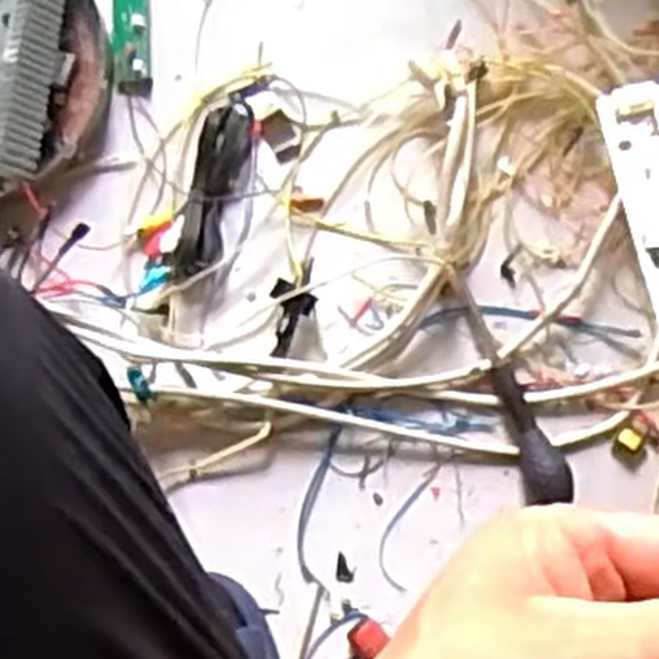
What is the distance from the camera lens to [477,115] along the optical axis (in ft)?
2.44

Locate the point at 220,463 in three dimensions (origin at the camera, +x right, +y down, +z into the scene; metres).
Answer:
(-0.073, 0.090, 0.729)

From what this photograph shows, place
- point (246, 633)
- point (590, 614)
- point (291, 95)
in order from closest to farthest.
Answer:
1. point (590, 614)
2. point (246, 633)
3. point (291, 95)

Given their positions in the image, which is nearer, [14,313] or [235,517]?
[14,313]

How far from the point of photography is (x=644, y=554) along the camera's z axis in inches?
10.88

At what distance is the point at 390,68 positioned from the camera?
0.76m

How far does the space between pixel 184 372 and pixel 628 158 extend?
1.492 ft

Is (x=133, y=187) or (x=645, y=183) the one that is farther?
(x=133, y=187)

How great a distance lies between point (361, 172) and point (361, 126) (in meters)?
0.03

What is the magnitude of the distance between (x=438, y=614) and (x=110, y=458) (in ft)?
0.40

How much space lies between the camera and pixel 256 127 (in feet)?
2.47

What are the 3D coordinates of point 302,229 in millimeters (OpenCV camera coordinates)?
(-18, -68, 748)

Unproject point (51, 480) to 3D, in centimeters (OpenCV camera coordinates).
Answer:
(-8.0, 4.4, 31.6)

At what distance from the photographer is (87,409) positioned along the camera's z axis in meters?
0.34

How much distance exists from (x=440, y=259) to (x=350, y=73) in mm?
150

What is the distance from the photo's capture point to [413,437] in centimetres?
73.1

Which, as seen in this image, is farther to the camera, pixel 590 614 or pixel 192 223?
pixel 192 223

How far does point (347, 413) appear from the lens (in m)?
0.73

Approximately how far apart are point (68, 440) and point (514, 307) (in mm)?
466

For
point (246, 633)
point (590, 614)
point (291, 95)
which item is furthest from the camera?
point (291, 95)

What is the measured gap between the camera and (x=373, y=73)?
75.7 centimetres

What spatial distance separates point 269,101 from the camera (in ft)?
2.47

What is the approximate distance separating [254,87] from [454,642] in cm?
56.3
